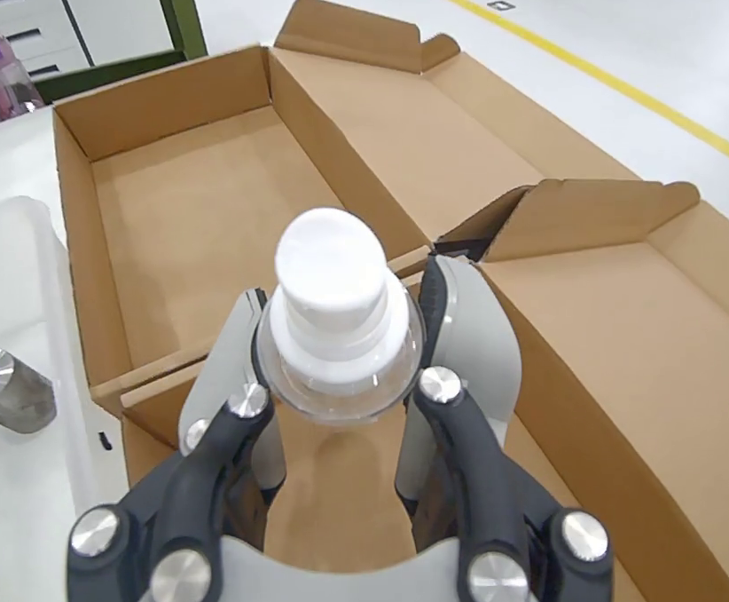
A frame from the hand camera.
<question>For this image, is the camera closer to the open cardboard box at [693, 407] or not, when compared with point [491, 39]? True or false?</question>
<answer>true</answer>
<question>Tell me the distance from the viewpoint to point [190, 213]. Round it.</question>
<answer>about 0.39 m</answer>
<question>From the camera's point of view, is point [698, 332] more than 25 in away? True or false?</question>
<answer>false</answer>
